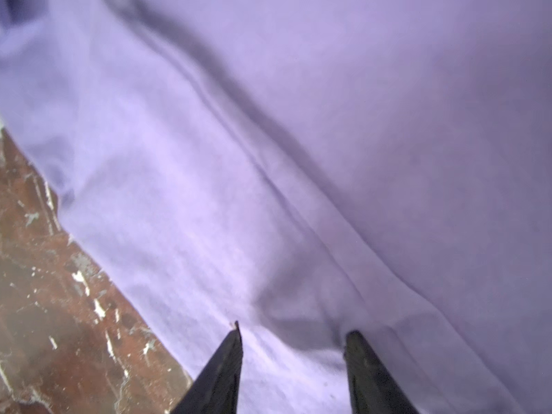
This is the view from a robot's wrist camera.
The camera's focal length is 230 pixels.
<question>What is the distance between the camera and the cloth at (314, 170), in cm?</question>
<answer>Around 8.2cm</answer>
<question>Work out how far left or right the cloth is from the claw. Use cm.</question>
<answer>Right 0.9cm</answer>
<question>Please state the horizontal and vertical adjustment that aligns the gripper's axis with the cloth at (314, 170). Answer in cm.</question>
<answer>Right 0.9cm / up 6.2cm</answer>
